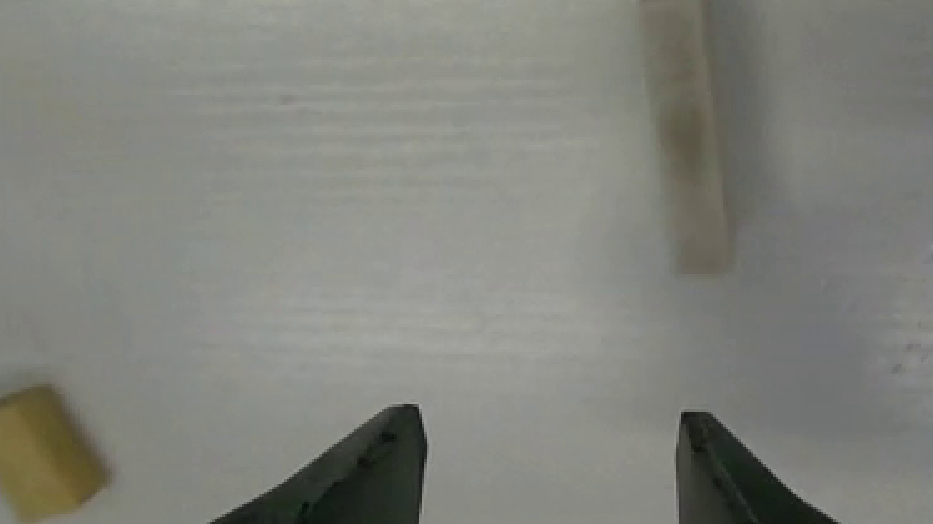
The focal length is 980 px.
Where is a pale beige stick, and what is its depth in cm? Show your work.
Pixel: (689, 126)
Edge pixels: (657, 134), (719, 128)
Apparent size = √((719 - 657)² + (134 - 128)²) = 62 px
Real size ≈ 1.2 cm
Distance = focal length · real size / apparent size = 980 · 1.2 / 62 = 19.0 cm
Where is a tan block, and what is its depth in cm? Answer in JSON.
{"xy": [33, 447], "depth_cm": 25.0}
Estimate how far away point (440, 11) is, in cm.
20.0
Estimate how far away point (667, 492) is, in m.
0.239
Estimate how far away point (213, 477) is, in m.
0.258
